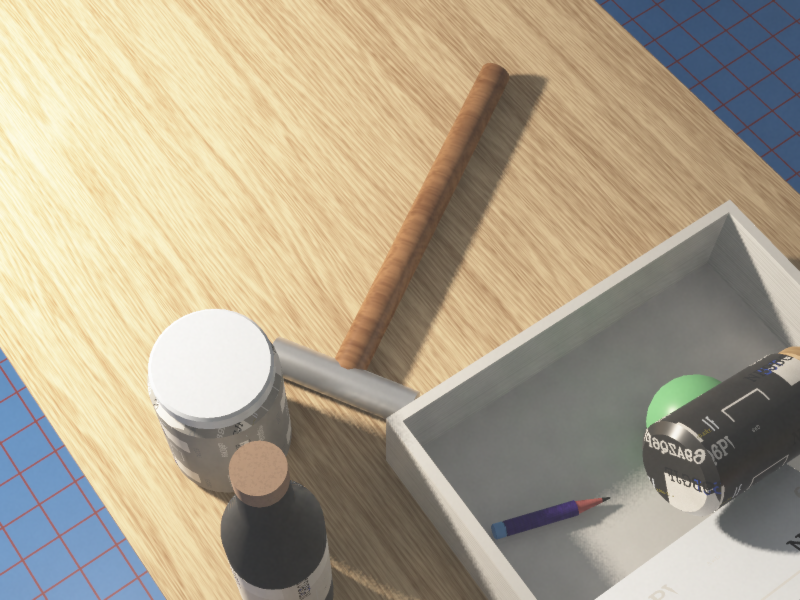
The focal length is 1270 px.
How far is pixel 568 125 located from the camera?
3.406 ft

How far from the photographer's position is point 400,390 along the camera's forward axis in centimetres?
89.5

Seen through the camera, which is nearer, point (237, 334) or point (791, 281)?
point (237, 334)

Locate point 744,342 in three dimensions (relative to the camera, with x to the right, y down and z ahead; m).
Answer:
(0.255, 0.031, 0.941)

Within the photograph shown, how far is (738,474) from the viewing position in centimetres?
76.2

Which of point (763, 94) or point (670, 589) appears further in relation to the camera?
point (763, 94)

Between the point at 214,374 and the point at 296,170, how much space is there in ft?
0.885

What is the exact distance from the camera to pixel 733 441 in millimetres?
762

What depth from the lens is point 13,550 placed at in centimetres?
163.8

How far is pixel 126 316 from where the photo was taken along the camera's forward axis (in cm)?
95.0

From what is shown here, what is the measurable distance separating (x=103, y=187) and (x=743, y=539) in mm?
550

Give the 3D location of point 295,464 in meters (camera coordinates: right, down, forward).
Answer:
(-0.073, 0.116, 0.895)

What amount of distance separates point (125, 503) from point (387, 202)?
30.7cm

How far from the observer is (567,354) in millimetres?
935

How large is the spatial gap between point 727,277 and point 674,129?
0.147m

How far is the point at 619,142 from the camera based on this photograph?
3.380ft

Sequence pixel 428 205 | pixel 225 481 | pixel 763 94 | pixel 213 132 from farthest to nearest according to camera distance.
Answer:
pixel 763 94, pixel 213 132, pixel 428 205, pixel 225 481
